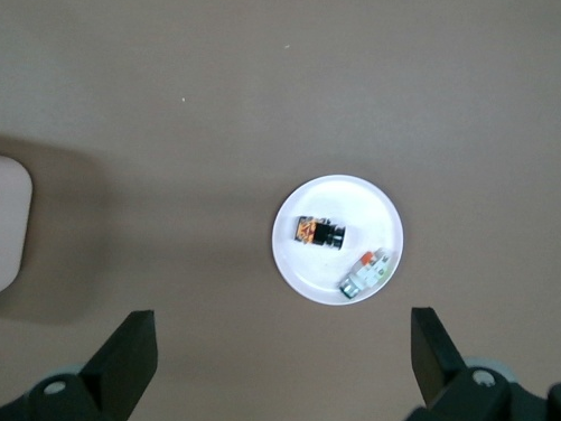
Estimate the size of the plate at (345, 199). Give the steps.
Actual span ~ 18.5 cm
Edges: (337, 175), (337, 305)
Span in the image = 305 - 175 = 130 px
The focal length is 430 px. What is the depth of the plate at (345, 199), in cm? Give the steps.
Distance from the camera = focal length * actual span / span in the image = 430 * 18.5 / 130 = 61.2 cm
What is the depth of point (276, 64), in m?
0.626
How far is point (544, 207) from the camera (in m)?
0.632
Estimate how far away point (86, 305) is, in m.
0.626
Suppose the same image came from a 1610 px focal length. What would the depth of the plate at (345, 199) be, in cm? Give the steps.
Distance from the camera = focal length * actual span / span in the image = 1610 * 18.5 / 130 = 229.1 cm
